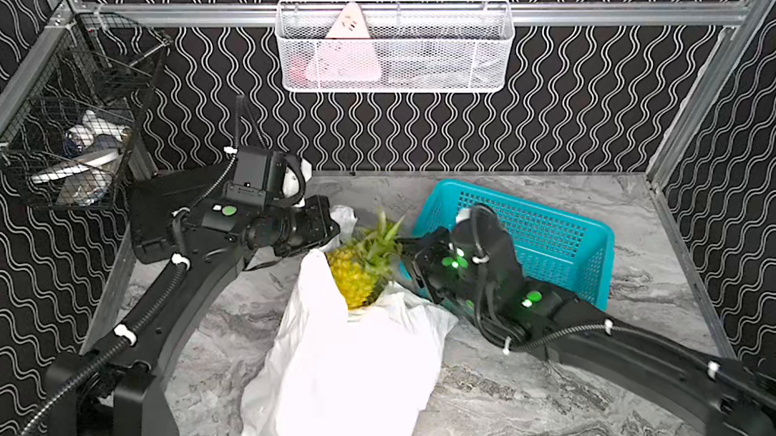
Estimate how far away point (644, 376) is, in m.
0.502
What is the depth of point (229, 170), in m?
0.657
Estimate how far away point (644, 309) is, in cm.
100.7
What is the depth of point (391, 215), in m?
1.173
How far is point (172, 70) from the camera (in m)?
1.072
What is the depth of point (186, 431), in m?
0.870
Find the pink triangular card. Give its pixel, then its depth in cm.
(346, 51), 91.2 cm
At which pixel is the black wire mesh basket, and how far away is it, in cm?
(69, 137), 85.8 cm
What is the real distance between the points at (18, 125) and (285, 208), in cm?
40.7
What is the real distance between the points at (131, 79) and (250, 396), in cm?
57.1
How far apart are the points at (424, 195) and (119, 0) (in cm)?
68.9
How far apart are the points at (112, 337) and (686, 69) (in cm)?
111.5
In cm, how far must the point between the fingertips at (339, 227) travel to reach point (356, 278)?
9.2
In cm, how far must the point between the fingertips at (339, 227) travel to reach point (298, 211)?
12.2
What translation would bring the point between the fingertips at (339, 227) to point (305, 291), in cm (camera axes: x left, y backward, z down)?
4.4, 8.1, 9.3
